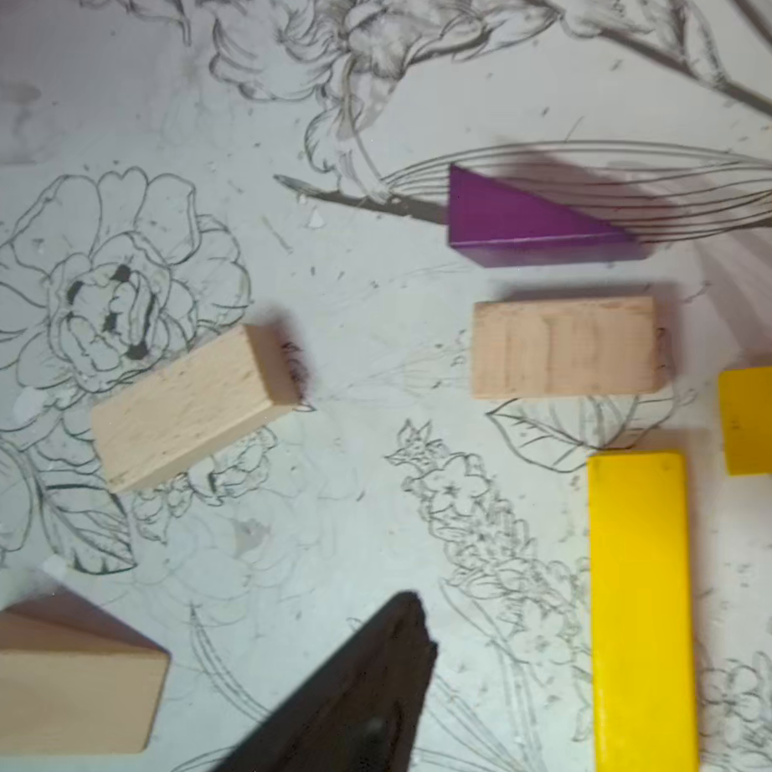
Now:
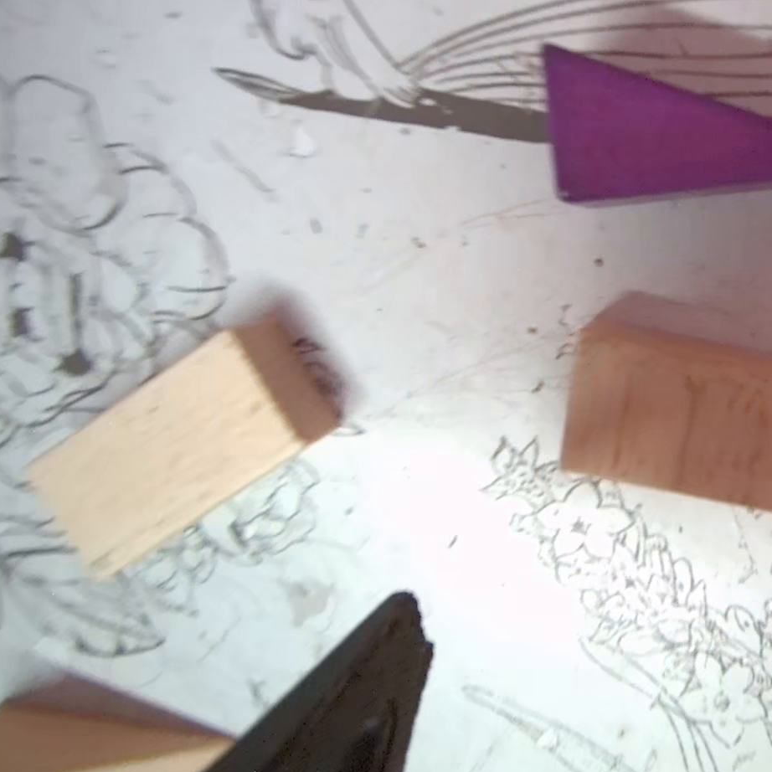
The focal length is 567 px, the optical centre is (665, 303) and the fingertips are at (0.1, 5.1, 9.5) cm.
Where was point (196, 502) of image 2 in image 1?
[192, 439]
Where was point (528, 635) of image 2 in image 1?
[403, 576]
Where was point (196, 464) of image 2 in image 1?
[200, 411]
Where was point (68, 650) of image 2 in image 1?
[66, 567]
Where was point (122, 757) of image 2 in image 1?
[80, 649]
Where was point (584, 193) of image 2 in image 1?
[465, 243]
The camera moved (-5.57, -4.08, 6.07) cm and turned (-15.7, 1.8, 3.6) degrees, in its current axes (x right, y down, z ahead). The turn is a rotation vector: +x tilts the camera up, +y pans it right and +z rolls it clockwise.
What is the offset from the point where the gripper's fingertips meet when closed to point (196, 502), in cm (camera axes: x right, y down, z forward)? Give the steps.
Match in image 1: (192, 439)
Lens distortion: small
With the camera's turn undone = (192, 439) rotated by (15.7, -1.8, -3.6) degrees = (183, 312)
Parallax in y = 312 - 502 = -190 px
Pixels from centre = 312 - 303 = 9 px
Depth = (focal length * move down - pixels from centre * move ahead) / parallax = (567 * (-4.08) - 9 * 6.07) / (-190) = (-2313.36 - 54.63) / (-190) = -2367.99 / (-190) = 12.5 cm
Right of the camera ~ -10.4 cm
Down from the camera ~ 4.1 cm
From the fingertips = (right, down, depth) - fingertips = (-10.4, 4.1, 12.5) - (0.1, 5.1, 9.5) = (-10.5, -1.0, 3.0) cm
Between the fingers? no
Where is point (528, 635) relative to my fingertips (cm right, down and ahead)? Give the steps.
Match in image 1: (403, 576)
Lens distortion: small
With the camera's turn undone = (403, 576) rotated by (15.7, -1.8, -3.6) degrees = (417, 420)
Parallax in y = 420 - 635 = -215 px
Pixels from centre = 420 - 303 = 117 px
Depth = (focal length * move down - pixels from centre * move ahead) / parallax = (567 * (-4.08) - 117 * 6.07) / (-215) = (-2313.36 - 710.19) / (-215) = -3023.55 / (-215) = 14.1 cm
Right of the camera ~ -3.4 cm
Down from the camera ~ 7.8 cm
From the fingertips = (right, down, depth) - fingertips = (-3.4, 7.8, 14.1) - (0.1, 5.1, 9.5) = (-3.5, 2.7, 4.6) cm
Between the fingers? no
